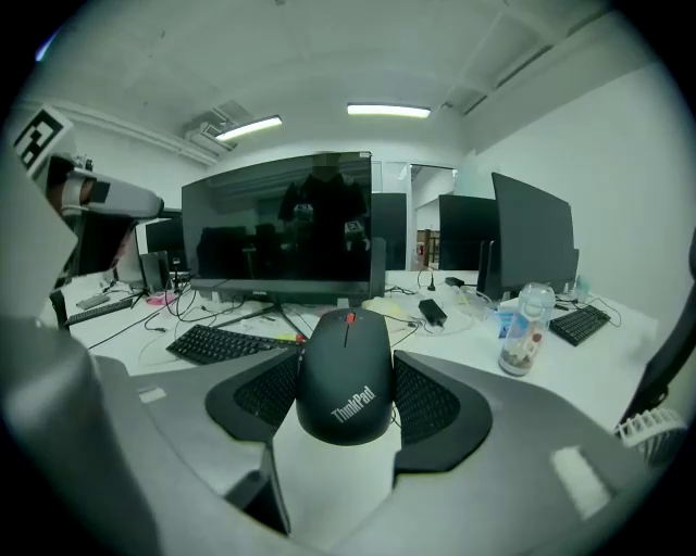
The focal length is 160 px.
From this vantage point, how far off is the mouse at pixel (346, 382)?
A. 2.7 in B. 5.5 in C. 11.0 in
A.
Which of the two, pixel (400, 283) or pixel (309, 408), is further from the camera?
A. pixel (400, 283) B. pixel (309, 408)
A.
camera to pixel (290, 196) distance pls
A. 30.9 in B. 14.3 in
B.
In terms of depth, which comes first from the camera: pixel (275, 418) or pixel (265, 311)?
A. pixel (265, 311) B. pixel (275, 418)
B.
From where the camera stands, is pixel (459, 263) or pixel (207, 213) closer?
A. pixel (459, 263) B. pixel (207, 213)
B.
